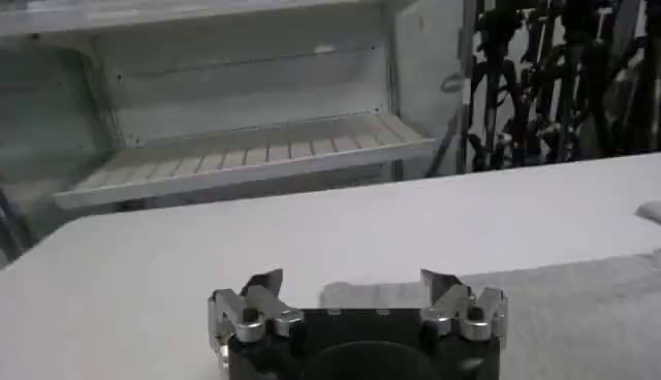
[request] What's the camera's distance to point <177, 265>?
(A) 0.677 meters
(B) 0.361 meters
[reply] B
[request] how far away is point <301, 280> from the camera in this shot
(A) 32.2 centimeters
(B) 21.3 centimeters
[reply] A
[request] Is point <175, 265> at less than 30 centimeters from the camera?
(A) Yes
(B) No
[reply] B
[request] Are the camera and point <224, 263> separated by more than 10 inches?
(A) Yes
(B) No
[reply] A
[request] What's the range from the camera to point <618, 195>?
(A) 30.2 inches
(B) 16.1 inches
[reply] B
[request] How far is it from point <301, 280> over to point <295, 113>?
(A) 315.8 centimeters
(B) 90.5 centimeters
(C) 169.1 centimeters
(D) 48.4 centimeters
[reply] B
